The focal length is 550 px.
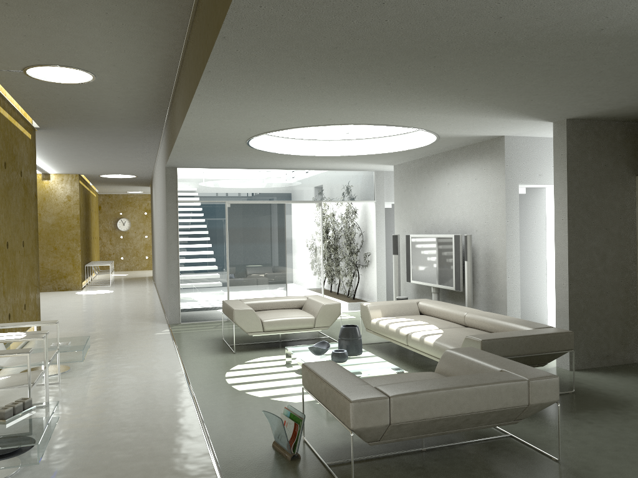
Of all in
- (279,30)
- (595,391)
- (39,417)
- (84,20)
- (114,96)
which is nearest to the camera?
(279,30)

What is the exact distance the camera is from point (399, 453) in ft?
12.5

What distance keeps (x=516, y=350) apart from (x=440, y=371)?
97cm

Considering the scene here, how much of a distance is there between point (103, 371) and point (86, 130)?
4.62 metres

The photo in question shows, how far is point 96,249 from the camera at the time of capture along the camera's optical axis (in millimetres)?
21728

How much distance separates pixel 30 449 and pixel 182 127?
11.6ft

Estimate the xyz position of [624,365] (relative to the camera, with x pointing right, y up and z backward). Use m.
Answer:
(3.38, -1.40, -6.10)

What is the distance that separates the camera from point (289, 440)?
3819mm

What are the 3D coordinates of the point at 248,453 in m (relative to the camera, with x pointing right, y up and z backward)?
(-0.49, -1.51, -3.88)

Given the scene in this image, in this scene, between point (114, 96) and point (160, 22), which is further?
point (114, 96)

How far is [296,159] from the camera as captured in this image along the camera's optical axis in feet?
28.9

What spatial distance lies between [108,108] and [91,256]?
1299 cm

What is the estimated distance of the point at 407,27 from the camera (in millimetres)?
3138

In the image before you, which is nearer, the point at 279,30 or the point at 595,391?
the point at 279,30

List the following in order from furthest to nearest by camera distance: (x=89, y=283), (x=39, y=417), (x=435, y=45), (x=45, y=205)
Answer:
(x=89, y=283) > (x=45, y=205) > (x=39, y=417) > (x=435, y=45)

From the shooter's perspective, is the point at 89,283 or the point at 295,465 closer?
the point at 295,465

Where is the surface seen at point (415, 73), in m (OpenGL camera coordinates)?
(0.71, 1.22, -4.05)

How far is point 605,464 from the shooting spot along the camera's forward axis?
3.59 metres

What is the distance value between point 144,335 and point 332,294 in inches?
193

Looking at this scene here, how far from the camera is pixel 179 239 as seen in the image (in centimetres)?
954

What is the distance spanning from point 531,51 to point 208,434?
141 inches

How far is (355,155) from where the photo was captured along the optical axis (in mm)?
8503

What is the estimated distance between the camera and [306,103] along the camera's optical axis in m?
4.96
